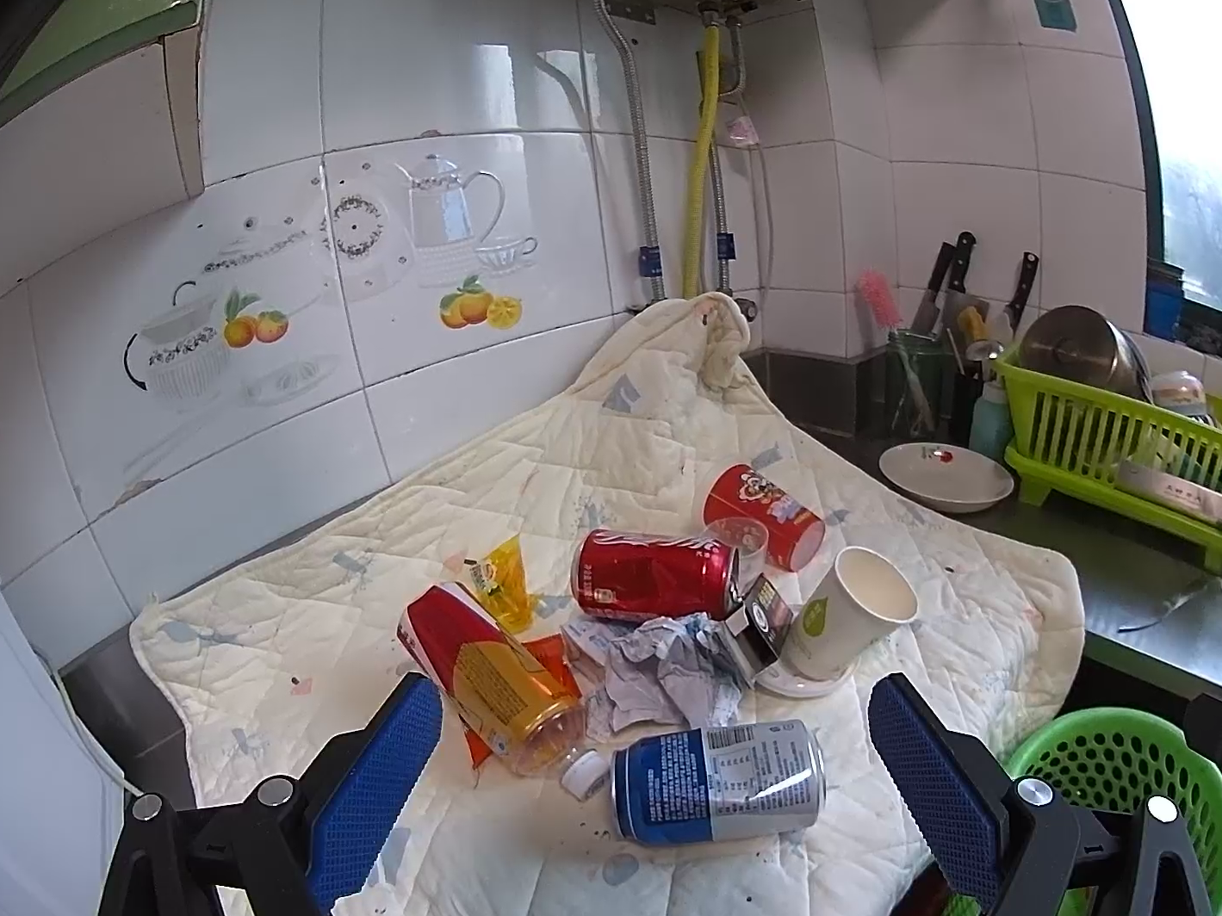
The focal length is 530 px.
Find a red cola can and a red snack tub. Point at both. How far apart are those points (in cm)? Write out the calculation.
Red cola can: pixel (652, 573), depth: about 35.9 cm
Red snack tub: pixel (768, 516), depth: about 48.6 cm
Difference across the image: about 11.5 cm
Depth difference = 48.6 - 35.9 = 12.7 cm
Total distance = sqrt(difference across the image^2 + depth difference^2) = sqrt(11.5^2 + 12.7^2) = 17.1 cm
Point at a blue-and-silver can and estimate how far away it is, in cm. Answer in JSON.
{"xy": [718, 782], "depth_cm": 25.3}
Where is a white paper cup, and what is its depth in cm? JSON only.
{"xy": [850, 623], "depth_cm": 32.3}
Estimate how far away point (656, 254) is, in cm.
61.2
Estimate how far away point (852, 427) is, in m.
0.801
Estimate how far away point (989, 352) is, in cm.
59.1
